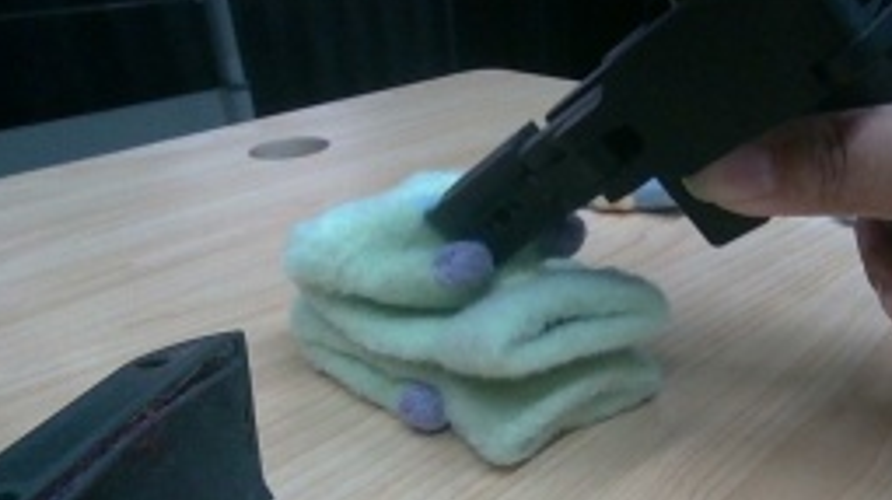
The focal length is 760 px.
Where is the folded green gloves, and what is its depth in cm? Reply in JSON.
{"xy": [487, 330], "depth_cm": 19.3}
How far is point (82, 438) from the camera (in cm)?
6.6
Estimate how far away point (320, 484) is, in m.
0.202
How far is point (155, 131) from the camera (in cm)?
159.3
